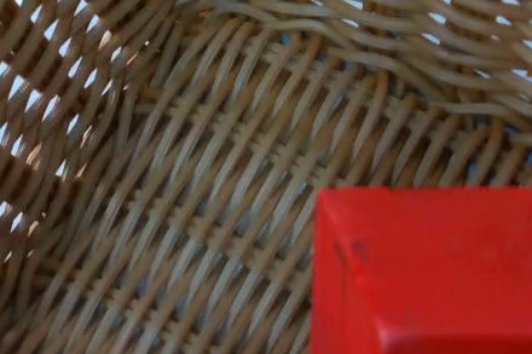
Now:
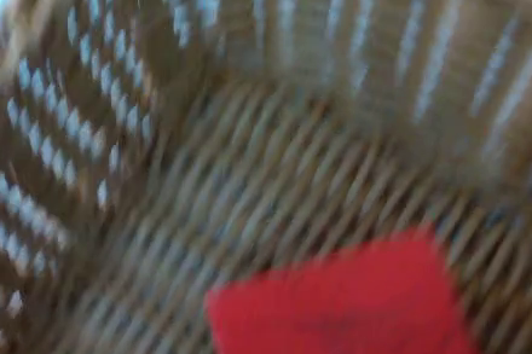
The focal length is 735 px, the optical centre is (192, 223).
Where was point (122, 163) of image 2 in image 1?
[82, 130]
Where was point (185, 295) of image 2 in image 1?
[167, 279]
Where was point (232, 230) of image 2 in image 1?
[218, 198]
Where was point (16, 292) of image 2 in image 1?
out of view
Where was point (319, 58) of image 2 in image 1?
out of view
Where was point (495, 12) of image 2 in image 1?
out of view
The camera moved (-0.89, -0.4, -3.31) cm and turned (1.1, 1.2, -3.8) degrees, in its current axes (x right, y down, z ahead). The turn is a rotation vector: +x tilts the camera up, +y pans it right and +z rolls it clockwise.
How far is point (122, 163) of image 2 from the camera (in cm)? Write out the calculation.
In image 1: (82, 130)
Lens distortion: small
Without the rotation = (82, 130) rotated by (-1.1, -1.2, 3.8) degrees = (72, 136)
Disparity in x = 72 - 122 = -50 px
Pixels from centre = 72 - 192 = -120 px
Depth = (focal length * move right - pixels from centre * move ahead) / disparity = (735 * (-0.89) - (-120) * (-3.31)) / (-50) = (-654.15 - 397.2) / (-50) = -1051.35 / (-50) = 21.0 cm
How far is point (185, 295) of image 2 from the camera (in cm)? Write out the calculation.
In image 1: (167, 279)
Lens distortion: small
Without the rotation = (167, 279) rotated by (-1.1, -1.2, 3.8) degrees = (147, 291)
Disparity in x = 147 - 185 = -38 px
Pixels from centre = 147 - 192 = -45 px
Depth = (focal length * move right - pixels from centre * move ahead) / disparity = (735 * (-0.89) - (-45) * (-3.31)) / (-38) = (-654.15 - 148.95) / (-38) = -803.1 / (-38) = 21.1 cm
